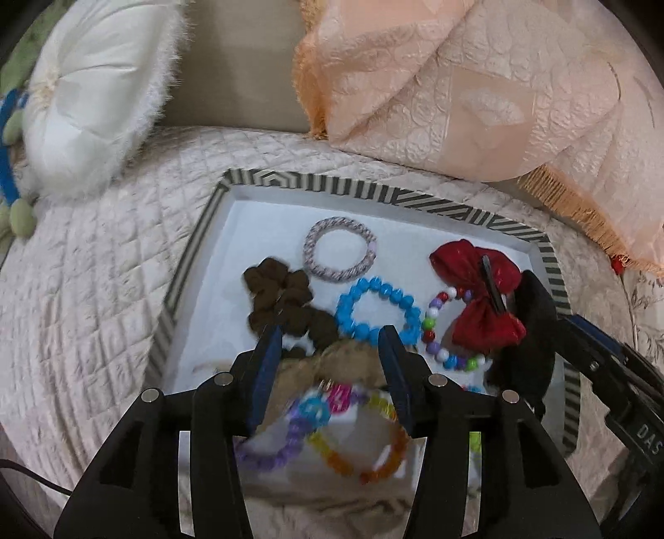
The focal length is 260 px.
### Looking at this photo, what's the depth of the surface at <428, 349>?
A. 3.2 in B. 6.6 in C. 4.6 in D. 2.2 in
B

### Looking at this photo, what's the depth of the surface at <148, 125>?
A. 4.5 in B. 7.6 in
B

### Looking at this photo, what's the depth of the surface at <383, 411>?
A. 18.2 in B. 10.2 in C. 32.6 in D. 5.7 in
D

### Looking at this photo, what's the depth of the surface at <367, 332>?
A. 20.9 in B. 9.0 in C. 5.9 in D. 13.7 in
C

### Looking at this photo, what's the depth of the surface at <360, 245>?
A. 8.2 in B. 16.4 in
A

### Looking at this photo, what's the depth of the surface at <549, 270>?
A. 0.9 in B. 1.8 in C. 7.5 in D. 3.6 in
C

